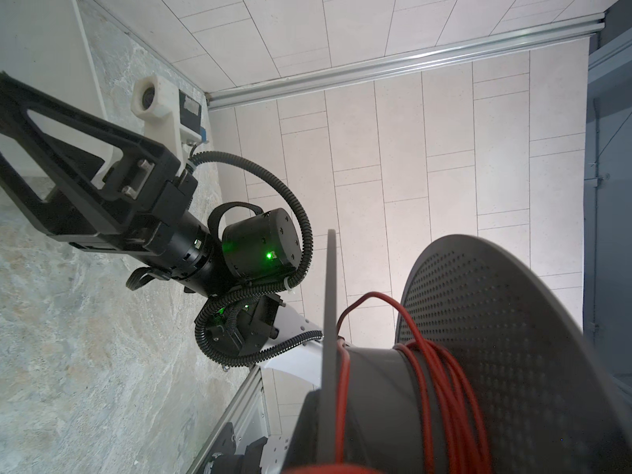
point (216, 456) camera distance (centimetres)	51.9
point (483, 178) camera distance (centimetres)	71.7
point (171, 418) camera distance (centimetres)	43.7
